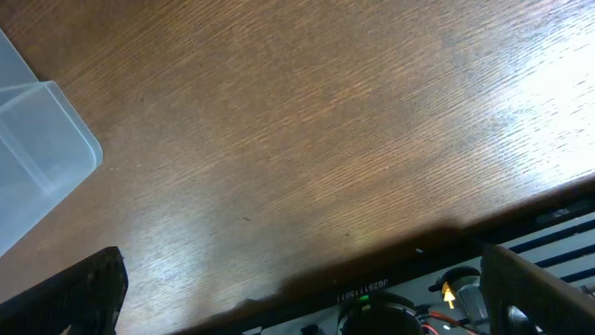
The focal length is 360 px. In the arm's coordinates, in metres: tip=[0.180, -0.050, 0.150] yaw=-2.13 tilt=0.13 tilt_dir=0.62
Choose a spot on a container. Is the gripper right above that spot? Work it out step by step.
Container: pixel (25, 150)
Where the gripper would land: (325, 101)
Offset right in the image ~ -0.243 m
Offset up in the image ~ -0.052 m
Image right, in the arm's axes = (cos(yaw), sin(yaw)) = (cos(-2.13), sin(-2.13)) = (-0.531, -0.848)
Image up, in the arm's axes = (-sin(yaw), cos(yaw)) = (0.848, -0.531)
Move = offset right * image right + offset up * image up = -0.243 * (-0.531, -0.848) + (-0.052) * (0.848, -0.531) = (0.085, 0.234) m
New position = tip + move = (0.180, -0.050) + (0.085, 0.234) = (0.265, 0.184) m
Length of the move = sqrt(0.085**2 + 0.234**2) = 0.249 m
Lined up (within 0.02 m)? 0.249 >= 0.02, so no
